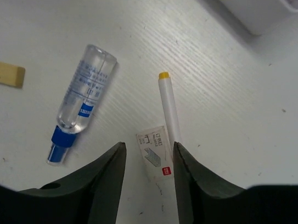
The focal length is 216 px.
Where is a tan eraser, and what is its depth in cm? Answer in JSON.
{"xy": [6, 74], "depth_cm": 22.8}
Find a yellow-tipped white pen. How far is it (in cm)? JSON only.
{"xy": [170, 112], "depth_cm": 23.4}
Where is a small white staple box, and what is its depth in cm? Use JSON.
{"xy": [155, 153], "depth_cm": 22.7}
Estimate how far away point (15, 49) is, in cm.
23.6
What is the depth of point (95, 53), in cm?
20.7
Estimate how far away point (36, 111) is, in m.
0.243
